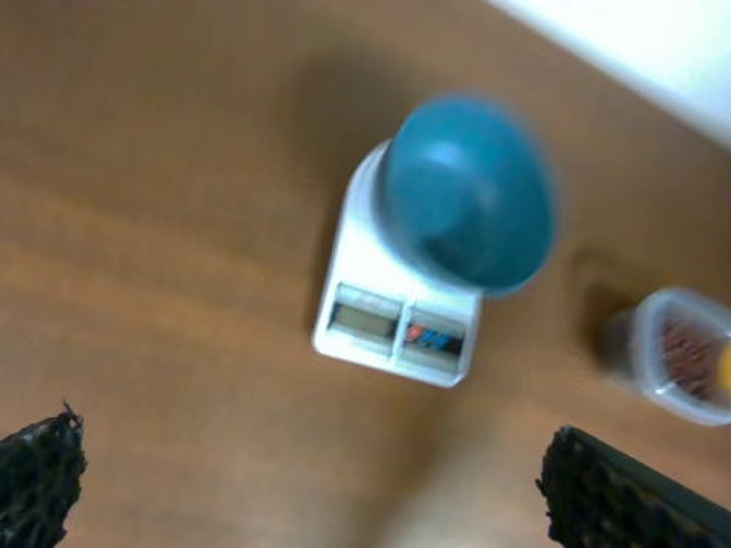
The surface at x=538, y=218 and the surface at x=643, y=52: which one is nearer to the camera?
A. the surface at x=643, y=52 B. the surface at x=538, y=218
B
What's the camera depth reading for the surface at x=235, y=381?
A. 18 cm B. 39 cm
B
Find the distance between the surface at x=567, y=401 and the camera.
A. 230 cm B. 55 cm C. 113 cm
B
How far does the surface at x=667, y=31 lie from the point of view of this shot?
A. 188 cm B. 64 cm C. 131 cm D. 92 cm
B
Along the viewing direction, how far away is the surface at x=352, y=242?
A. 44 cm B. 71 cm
A
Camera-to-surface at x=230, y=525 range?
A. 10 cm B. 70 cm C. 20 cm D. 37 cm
D
